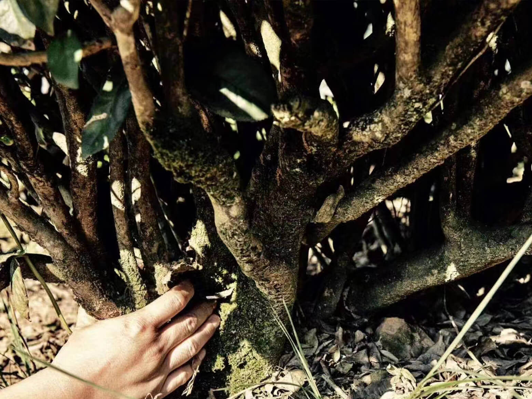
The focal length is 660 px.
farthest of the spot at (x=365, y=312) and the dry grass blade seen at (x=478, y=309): the spot at (x=365, y=312)
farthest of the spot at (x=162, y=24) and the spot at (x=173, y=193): the spot at (x=173, y=193)
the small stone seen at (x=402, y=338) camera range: 29.8 inches
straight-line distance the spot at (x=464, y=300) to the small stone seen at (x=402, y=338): 4.7 inches
